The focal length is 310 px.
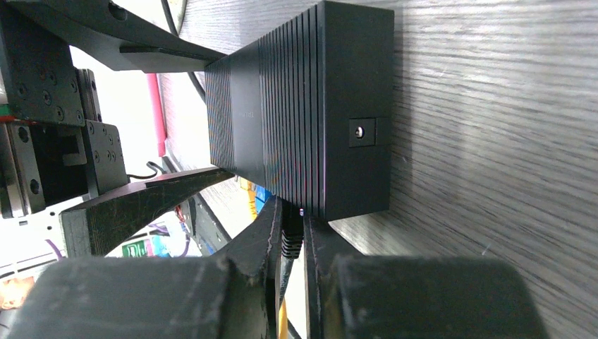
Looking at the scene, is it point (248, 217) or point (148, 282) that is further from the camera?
point (248, 217)

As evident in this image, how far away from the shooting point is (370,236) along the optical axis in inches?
5.44

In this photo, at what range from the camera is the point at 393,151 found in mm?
117

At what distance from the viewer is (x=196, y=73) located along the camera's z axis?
0.308 metres

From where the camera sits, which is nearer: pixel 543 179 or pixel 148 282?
pixel 148 282

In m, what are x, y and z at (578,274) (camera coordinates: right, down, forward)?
(0.069, 0.026, 0.075)

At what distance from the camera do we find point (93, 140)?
158 mm

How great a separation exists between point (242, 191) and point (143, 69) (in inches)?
4.79

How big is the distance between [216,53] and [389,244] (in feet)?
0.498

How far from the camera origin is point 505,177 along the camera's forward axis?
85 mm

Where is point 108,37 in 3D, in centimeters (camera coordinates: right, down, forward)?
(-9.0, -6.2, 14.1)

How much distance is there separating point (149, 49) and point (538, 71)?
16.8 centimetres

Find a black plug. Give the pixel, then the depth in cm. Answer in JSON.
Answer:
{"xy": [291, 244], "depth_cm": 12.6}

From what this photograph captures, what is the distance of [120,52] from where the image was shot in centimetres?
15.7

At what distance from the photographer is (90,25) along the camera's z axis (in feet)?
0.427

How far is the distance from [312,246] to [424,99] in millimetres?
60

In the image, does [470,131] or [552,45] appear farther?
[470,131]

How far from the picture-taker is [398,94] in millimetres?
109
